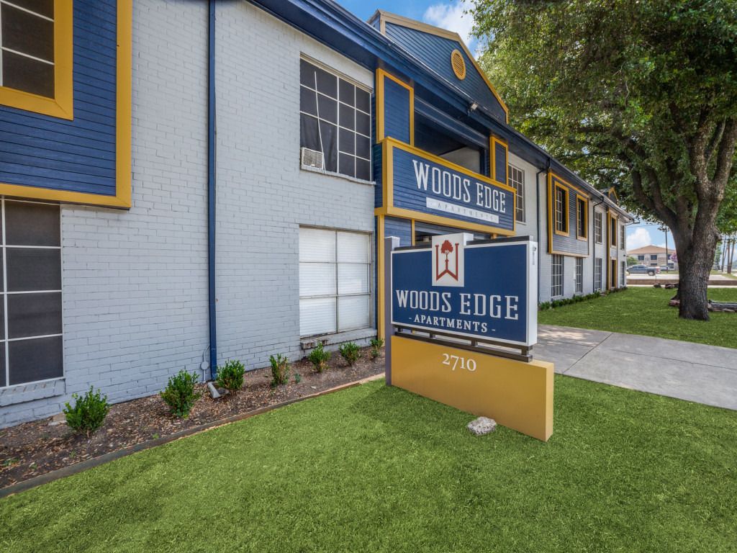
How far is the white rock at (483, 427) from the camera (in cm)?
307.6
